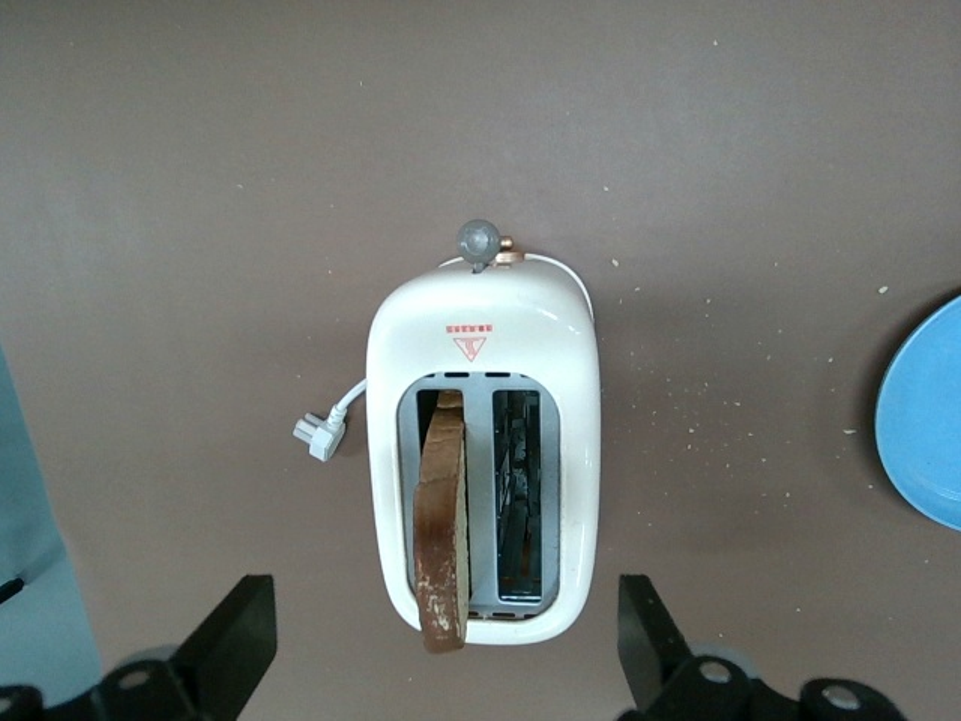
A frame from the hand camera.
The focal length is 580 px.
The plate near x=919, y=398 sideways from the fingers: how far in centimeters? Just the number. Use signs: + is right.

33.4

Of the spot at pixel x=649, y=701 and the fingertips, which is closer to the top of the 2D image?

The fingertips.

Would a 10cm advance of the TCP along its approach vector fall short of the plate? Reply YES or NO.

YES.

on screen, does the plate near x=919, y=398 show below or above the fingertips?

Above.

